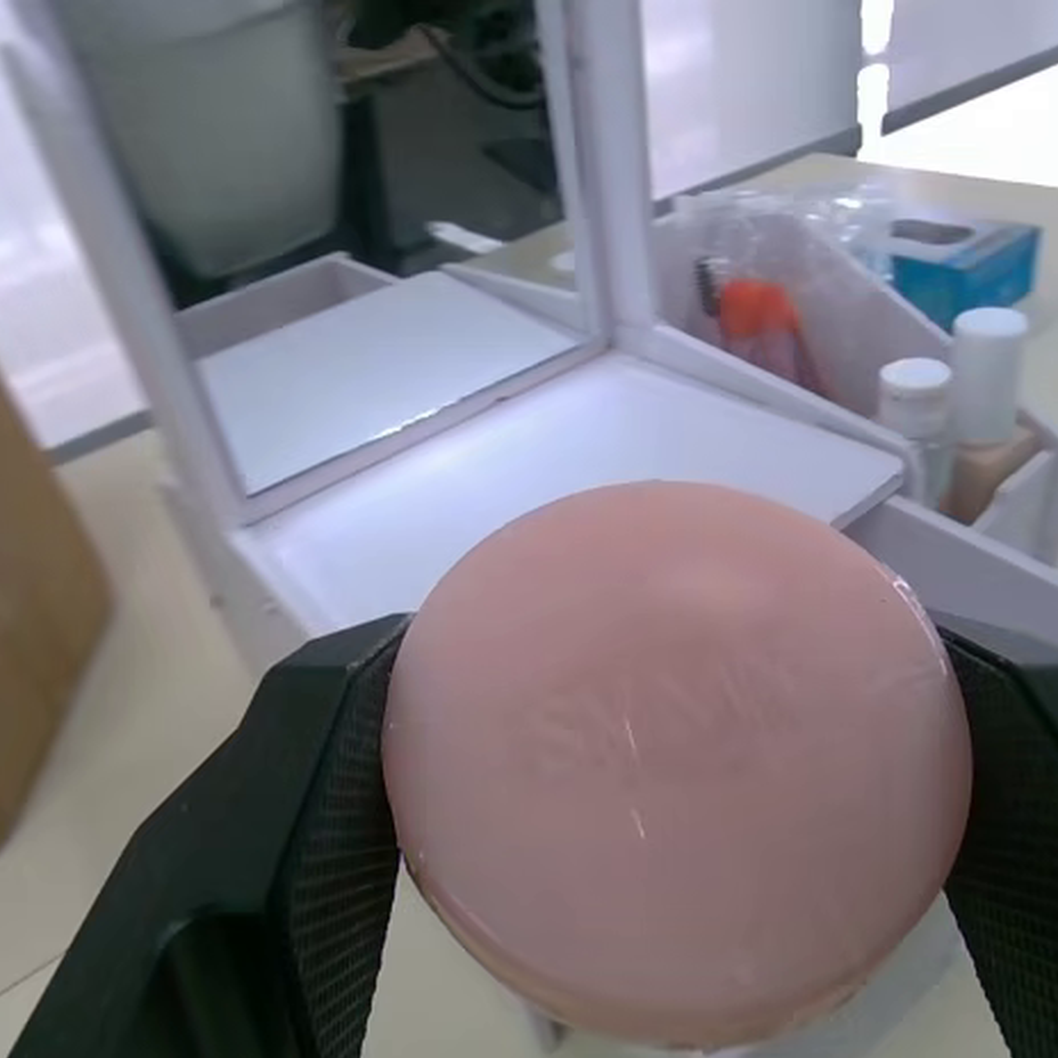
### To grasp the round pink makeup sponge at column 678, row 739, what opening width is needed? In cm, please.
5.1 cm

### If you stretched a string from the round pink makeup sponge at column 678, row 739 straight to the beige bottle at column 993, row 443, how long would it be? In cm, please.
28.7 cm

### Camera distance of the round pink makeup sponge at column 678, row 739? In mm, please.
74 mm

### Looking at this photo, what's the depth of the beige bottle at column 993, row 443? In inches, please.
12.5 in

